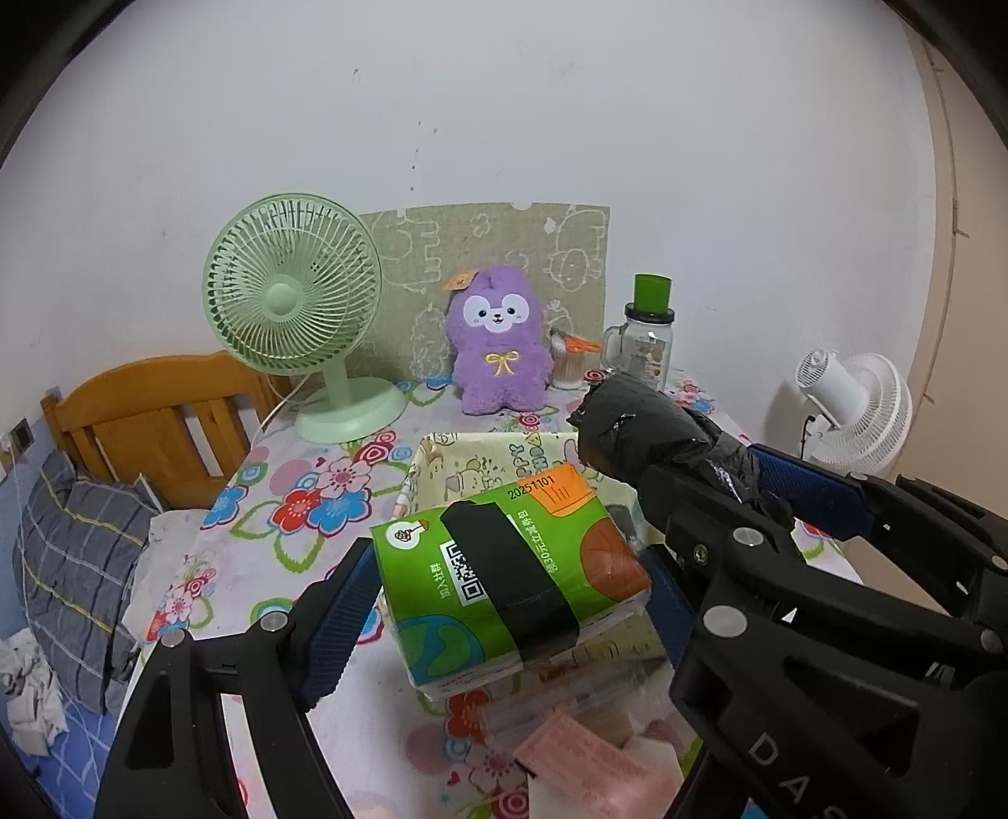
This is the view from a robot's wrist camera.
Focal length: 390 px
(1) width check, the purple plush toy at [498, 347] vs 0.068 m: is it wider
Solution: Yes.
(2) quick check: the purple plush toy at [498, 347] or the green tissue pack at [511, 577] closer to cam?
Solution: The green tissue pack, I think.
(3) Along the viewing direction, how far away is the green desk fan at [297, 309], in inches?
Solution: The depth is 13.5 in.
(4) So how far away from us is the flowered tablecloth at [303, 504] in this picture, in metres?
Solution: 0.381 m from the camera.
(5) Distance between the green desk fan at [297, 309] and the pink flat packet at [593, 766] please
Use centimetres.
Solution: Best guess: 45.1 cm.
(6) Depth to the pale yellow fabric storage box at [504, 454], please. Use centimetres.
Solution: Maybe 31.1 cm.
